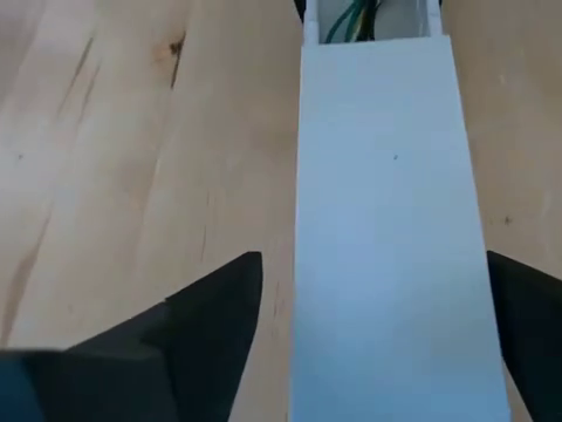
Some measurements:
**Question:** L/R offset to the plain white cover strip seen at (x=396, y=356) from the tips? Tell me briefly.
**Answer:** Approximately 0.3cm right.

